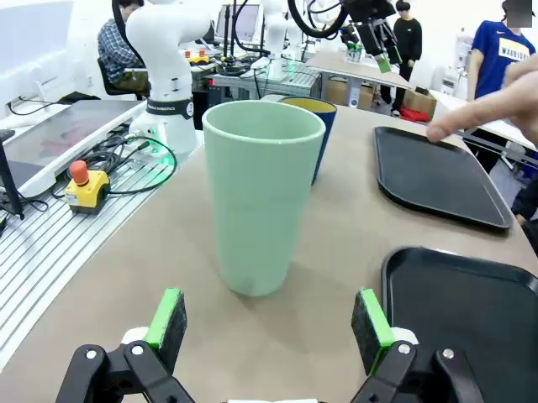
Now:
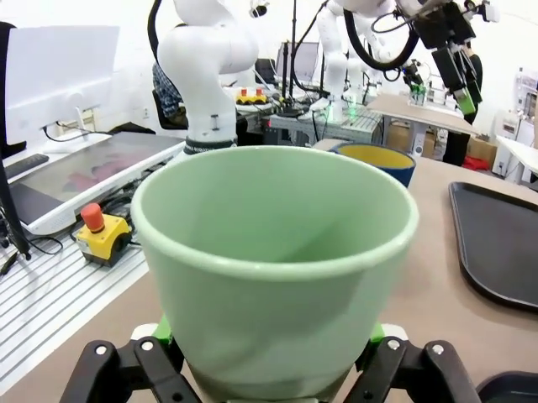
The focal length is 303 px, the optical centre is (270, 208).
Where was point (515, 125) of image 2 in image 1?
[455, 80]
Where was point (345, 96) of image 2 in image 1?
[285, 54]
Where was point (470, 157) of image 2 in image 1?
[408, 109]
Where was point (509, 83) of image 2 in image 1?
[451, 42]
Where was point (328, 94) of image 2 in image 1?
[268, 53]
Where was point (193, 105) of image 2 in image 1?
[156, 71]
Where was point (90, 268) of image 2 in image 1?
[78, 218]
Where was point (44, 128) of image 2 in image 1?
[8, 103]
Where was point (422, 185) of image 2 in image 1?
[351, 130]
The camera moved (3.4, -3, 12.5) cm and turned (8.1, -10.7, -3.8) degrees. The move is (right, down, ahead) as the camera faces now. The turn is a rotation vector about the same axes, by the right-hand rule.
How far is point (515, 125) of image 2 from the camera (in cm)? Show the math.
Match in image 1: (455, 80)
Lens distortion: too large to triangulate
Depth by eye: about 314.2 cm
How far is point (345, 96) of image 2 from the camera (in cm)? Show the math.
Match in image 1: (285, 54)
Lens distortion: too large to triangulate
Depth by eye: about 224.6 cm
